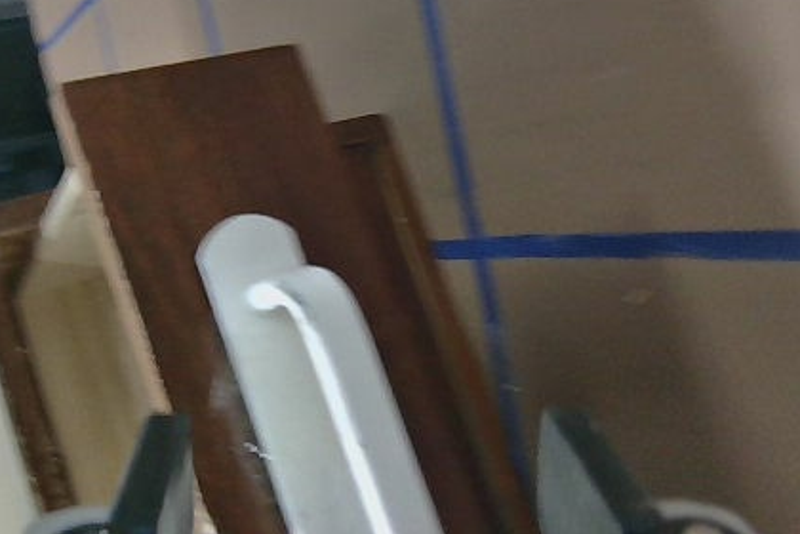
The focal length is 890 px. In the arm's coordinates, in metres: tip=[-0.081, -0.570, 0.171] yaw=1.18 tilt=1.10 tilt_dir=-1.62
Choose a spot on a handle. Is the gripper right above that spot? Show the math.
Handle: at (334, 441)
Going straight down, the gripper lands: right of the image
Offset right in the image ≈ -0.041 m
Offset up in the image ≈ -0.040 m
Image right, in the arm's axes = (cos(yaw), sin(yaw)) = (cos(1.18), sin(1.18)) = (0.381, 0.925)
Image up, in the arm's axes = (-sin(yaw), cos(yaw)) = (-0.925, 0.381)
Move = offset right × image right + offset up × image up = -0.041 × (0.381, 0.925) + (-0.040) × (-0.925, 0.381) = (0.021, -0.053) m
Target = tip + move = (-0.081, -0.570) + (0.021, -0.053) = (-0.060, -0.623) m
Length of the move = √(0.021² + (-0.053)²) = 0.057 m
Lined up (within 0.02 m)? 0.057 ≥ 0.02, so no
